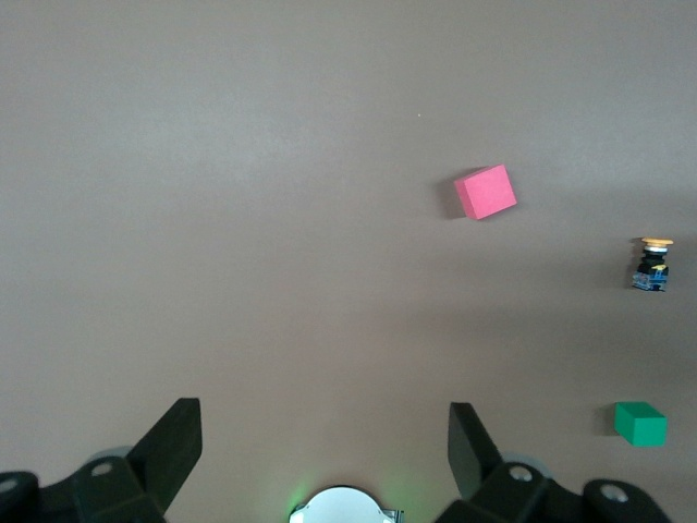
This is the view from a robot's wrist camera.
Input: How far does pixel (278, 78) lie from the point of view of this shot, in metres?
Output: Roughly 0.624 metres from the viewpoint.
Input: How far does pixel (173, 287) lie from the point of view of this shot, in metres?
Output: Roughly 0.685 metres from the viewpoint.
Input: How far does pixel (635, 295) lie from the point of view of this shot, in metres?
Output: Roughly 0.671 metres from the viewpoint.
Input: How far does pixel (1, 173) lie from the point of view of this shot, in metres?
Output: Roughly 0.658 metres from the viewpoint.
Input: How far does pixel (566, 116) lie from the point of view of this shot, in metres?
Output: Roughly 0.624 metres from the viewpoint.
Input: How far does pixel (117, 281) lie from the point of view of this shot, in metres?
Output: Roughly 0.685 metres from the viewpoint.
